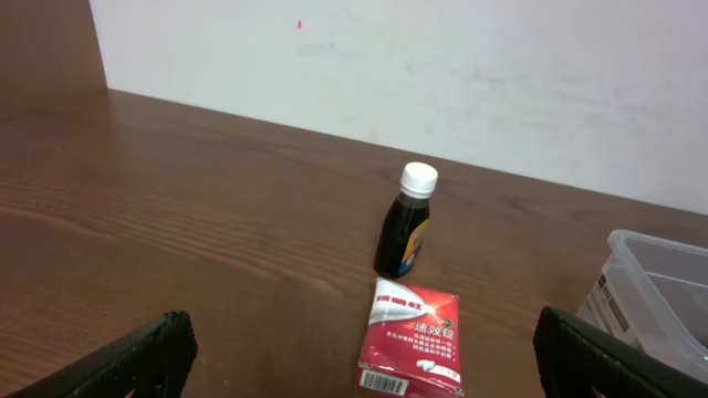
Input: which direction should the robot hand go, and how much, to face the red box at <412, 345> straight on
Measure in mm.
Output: right 39 millimeters, down 127 millimeters
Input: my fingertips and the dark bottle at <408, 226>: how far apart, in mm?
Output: ~231 millimeters
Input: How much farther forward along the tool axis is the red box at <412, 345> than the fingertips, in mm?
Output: ~108 millimeters
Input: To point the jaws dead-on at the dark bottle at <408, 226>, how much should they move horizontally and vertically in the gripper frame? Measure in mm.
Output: right 46 millimeters, down 90 millimeters
